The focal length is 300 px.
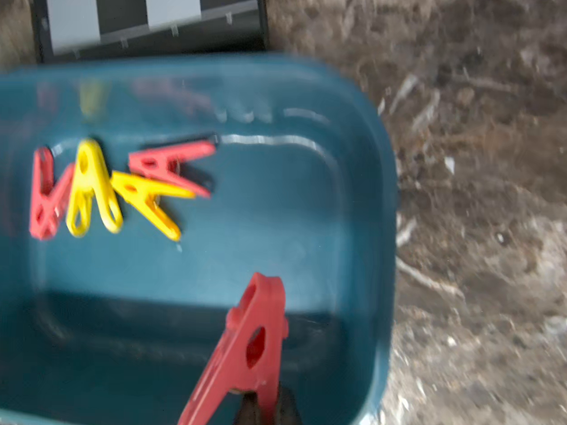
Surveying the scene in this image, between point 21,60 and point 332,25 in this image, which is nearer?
point 332,25

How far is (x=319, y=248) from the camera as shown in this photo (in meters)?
0.188

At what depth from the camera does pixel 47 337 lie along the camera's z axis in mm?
195

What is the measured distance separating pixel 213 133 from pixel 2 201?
151 millimetres

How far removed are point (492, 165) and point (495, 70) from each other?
0.159 feet

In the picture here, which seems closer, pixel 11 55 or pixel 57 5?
pixel 57 5

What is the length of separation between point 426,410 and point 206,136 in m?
0.208

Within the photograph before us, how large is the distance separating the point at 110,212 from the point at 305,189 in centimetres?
12.9

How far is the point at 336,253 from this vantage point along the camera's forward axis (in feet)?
0.612

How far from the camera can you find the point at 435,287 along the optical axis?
0.185 meters

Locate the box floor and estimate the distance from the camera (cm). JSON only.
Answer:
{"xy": [116, 323], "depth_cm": 20.0}

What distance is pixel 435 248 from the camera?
0.606 feet

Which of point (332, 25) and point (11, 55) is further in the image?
point (11, 55)

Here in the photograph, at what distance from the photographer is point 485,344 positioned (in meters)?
0.182

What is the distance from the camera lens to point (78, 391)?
15.9 centimetres

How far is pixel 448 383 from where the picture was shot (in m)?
0.184

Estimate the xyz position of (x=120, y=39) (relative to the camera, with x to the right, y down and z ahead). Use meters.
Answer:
(-0.095, -0.094, 0.174)

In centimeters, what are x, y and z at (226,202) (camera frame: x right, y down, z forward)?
(-3.7, -0.6, 19.4)
